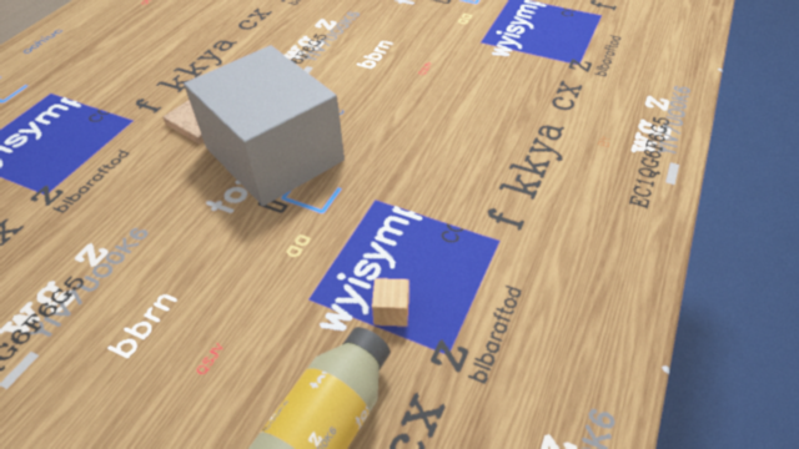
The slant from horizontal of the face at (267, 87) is 0 degrees.
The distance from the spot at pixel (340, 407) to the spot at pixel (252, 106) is 10.2 inches.
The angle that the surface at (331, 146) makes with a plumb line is 0 degrees.
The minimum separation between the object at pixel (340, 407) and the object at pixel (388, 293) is 0.9 inches.
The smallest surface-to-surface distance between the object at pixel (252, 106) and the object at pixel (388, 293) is 5.4 inches.
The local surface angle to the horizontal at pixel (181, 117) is 1 degree.
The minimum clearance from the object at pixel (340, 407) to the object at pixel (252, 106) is 6.5 inches.
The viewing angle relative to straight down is 41 degrees.
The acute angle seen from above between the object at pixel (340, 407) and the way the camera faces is 31 degrees.
